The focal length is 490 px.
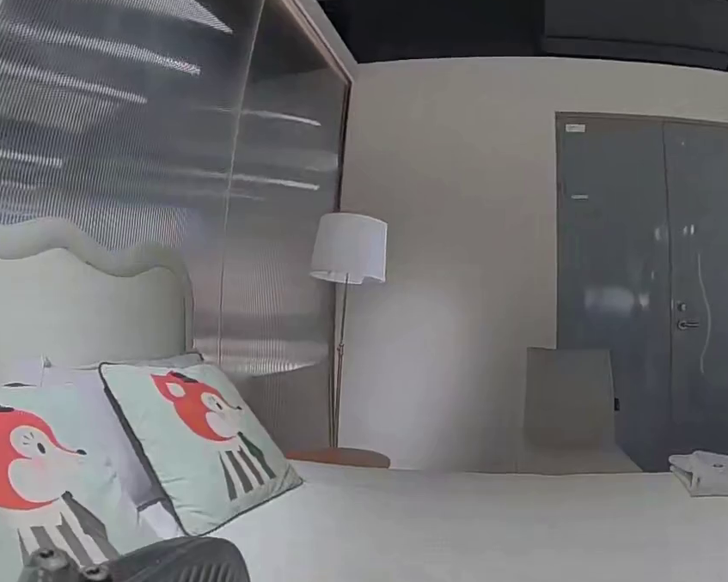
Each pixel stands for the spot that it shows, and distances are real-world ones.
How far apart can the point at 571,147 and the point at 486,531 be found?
2604mm

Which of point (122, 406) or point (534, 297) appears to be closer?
point (122, 406)

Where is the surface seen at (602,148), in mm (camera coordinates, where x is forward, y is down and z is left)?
(2731, -927, -1453)

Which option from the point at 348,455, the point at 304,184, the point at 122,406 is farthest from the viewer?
the point at 304,184

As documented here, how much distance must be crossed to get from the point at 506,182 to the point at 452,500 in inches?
89.32

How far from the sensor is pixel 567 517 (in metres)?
0.89

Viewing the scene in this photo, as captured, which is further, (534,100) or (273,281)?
(534,100)

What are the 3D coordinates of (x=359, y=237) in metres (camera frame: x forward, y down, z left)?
(2.319, -0.252, 0.025)

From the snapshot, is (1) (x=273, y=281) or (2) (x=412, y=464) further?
(2) (x=412, y=464)

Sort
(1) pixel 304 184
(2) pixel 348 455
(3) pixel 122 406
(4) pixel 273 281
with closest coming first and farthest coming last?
(3) pixel 122 406
(2) pixel 348 455
(4) pixel 273 281
(1) pixel 304 184

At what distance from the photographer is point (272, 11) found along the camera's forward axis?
88.73 inches

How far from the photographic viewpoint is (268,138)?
2.35 meters

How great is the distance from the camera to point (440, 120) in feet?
10.07

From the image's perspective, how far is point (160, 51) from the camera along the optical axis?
5.065 feet

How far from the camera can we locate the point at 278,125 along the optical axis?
7.972 feet

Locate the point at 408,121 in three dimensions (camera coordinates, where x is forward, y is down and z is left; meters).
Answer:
(3.134, -1.124, -0.255)

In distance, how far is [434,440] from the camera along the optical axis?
9.269ft

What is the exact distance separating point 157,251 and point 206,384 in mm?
576

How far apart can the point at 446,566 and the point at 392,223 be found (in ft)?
8.21

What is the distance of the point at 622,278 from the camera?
8.614 ft

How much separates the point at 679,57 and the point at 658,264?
1.47m

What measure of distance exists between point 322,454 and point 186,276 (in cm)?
95.3

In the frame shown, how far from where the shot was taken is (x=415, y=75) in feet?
10.38
